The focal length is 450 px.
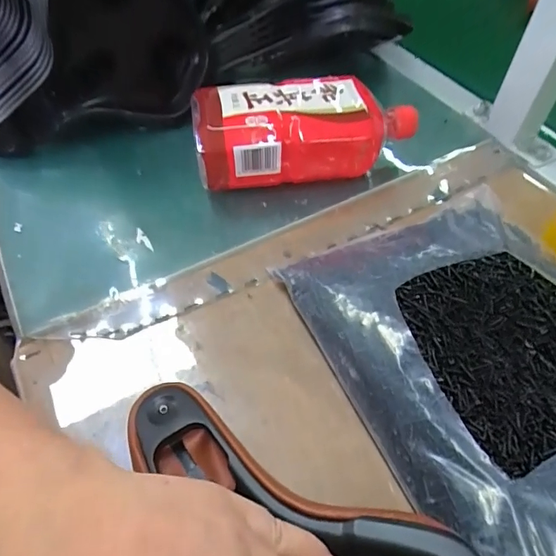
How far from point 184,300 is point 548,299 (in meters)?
0.27

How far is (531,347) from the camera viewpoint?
0.956ft

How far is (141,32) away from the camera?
576mm

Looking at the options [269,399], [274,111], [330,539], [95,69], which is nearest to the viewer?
[330,539]

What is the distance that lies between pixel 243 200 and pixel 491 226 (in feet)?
0.73

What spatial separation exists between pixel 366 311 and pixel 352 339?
23 millimetres

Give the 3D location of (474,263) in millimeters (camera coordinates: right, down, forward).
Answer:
(146, -11, 331)

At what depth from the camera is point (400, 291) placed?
1.048 feet

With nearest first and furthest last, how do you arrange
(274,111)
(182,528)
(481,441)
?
(182,528)
(481,441)
(274,111)

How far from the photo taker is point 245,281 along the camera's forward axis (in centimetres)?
37.8

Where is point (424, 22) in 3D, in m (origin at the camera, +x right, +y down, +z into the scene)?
(0.154, -0.267, 0.467)

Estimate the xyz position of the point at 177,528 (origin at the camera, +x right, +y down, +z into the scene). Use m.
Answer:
(-0.040, 0.099, 0.175)

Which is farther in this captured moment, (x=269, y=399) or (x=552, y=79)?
(x=552, y=79)

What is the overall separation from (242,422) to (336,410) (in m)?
0.07

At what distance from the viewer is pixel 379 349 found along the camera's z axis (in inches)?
11.62

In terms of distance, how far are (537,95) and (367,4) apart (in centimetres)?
18.0

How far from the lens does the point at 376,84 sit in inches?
20.90

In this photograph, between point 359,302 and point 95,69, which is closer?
point 359,302

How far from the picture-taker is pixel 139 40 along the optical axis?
0.60 metres

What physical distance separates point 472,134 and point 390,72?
11.5 centimetres

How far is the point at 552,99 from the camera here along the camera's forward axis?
1.402 ft

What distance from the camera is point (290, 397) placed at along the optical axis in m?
0.32

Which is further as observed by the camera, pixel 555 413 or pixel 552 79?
pixel 552 79
